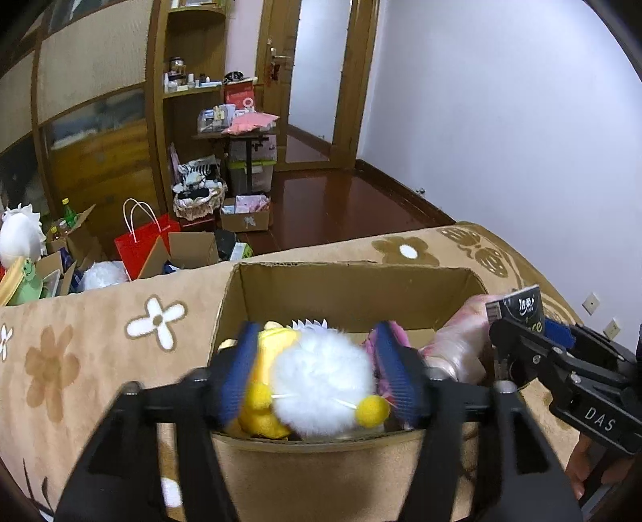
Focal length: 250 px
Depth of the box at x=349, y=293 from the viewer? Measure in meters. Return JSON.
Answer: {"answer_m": 0.240}
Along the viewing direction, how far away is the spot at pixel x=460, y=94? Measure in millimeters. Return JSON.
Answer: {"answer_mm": 1027}
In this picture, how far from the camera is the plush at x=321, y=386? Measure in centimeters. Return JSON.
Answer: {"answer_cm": 10.7}
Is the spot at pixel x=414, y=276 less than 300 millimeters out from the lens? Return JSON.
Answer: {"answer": true}
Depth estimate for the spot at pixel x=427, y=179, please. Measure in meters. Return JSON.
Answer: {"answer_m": 1.488}
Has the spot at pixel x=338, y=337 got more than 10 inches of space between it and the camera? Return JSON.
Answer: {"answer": false}
